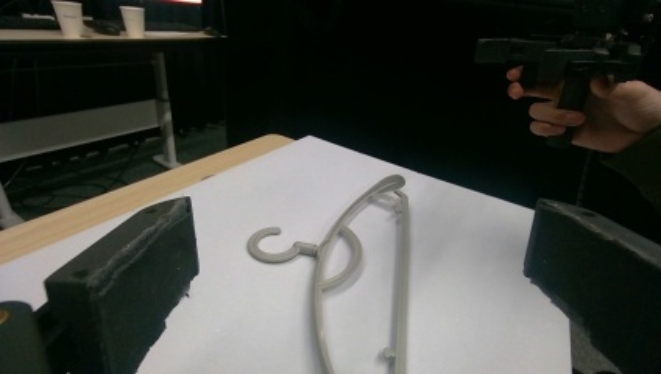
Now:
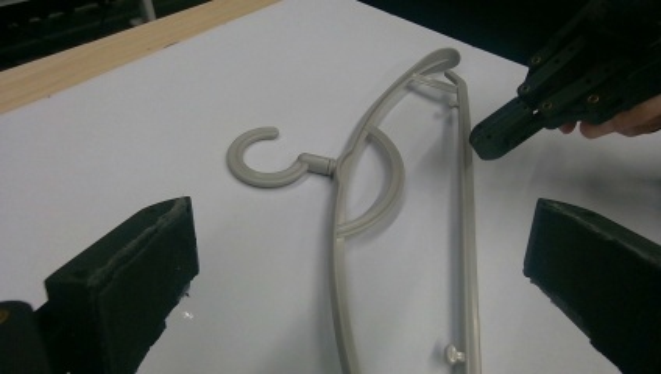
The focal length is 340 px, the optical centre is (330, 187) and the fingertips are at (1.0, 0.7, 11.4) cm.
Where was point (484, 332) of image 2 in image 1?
[410, 343]
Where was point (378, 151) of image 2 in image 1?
[346, 241]
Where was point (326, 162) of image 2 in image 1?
[311, 247]
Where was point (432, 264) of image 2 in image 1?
[380, 307]
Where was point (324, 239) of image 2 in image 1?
[309, 292]
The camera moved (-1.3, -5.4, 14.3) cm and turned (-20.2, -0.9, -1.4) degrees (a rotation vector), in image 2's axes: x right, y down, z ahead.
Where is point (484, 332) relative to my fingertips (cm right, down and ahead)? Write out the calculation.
In image 1: (410, 343)
Lens distortion: small
With the camera's turn undone = (410, 343) rotated by (20.2, 0.9, 1.4) degrees = (406, 215)
Disparity in y = 215 - 332 = -117 px
Pixels from centre = 215 - 187 = 28 px
Depth = (focal length * move down - pixels from centre * move ahead) / disparity = (340 * (-5.4) - 28 * 14.3) / (-117) = (-1836 - 400.4) / (-117) = -2236.4 / (-117) = 19.1 cm
Right of the camera: about 8.7 cm
Down from the camera: about 8.3 cm
From the fingertips = (right, down, depth) - fingertips = (8.7, 8.3, 19.1) - (1.0, 0.7, 11.4) = (7.7, 7.6, 7.7) cm
If I closed now, would that point be between the fingertips? no
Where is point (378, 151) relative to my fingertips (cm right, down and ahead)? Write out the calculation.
In image 1: (346, 241)
Lens distortion: small
With the camera's turn undone = (346, 241) rotated by (20.2, 0.9, 1.4) degrees = (352, 120)
Disparity in y = 120 - 151 = -31 px
Pixels from centre = 120 - 187 = -67 px
Depth = (focal length * move down - pixels from centre * move ahead) / disparity = (340 * (-5.4) - (-67) * 14.3) / (-31) = (-1836 - (-958.1)) / (-31) = -877.9 / (-31) = 28.3 cm
Right of the camera = (x - centre x) * depth / focal length = (378 - 330) * 28.3 / 340 = 4.0 cm
Down from the camera = (y - centre y) * depth / focal length = (151 - 187) * 28.3 / 340 = -3.0 cm
From the fingertips = (right, down, depth) - fingertips = (4.0, -3.0, 28.3) - (1.0, 0.7, 11.4) = (3.0, -3.7, 16.9) cm
If I closed now, would that point be between the fingertips? no
